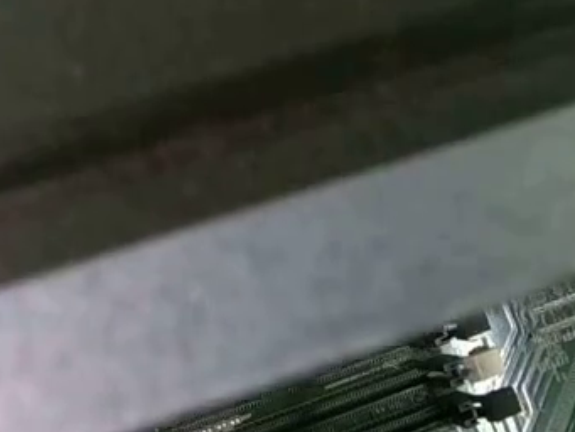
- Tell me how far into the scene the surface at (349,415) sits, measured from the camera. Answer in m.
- About 0.170 m.
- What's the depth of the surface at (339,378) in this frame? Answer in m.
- About 0.167 m.
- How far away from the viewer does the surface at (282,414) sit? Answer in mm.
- About 167 mm.
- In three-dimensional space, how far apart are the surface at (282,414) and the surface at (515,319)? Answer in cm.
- About 6.9 cm.
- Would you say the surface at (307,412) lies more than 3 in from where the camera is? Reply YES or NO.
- YES.
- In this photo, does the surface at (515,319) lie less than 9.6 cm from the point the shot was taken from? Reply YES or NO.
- NO.
